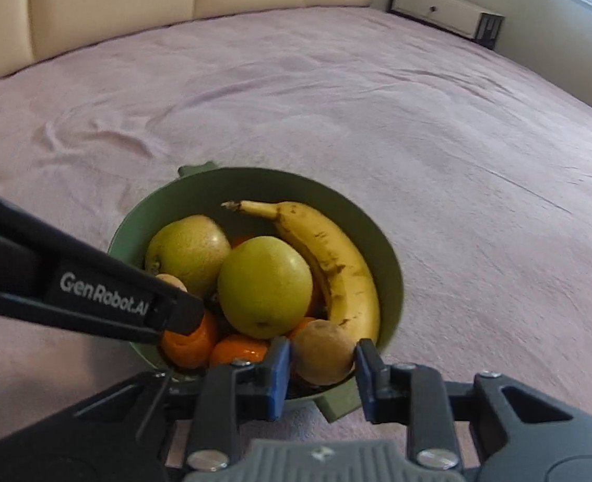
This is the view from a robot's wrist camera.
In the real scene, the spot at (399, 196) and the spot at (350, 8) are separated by 125 cm, point to point.
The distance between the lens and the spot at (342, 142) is 53 cm.
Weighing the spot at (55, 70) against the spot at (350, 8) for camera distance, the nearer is the spot at (55, 70).
